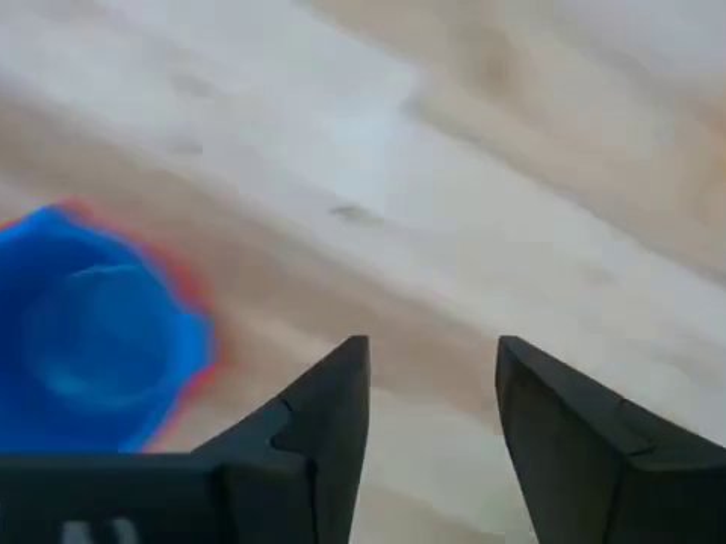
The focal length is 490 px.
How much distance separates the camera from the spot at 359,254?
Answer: 221 mm
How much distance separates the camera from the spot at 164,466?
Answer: 35 mm
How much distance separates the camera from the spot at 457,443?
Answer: 222 mm
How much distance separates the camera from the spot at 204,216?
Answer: 215 mm
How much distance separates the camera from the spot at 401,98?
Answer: 226 mm
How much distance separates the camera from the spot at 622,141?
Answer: 236 mm
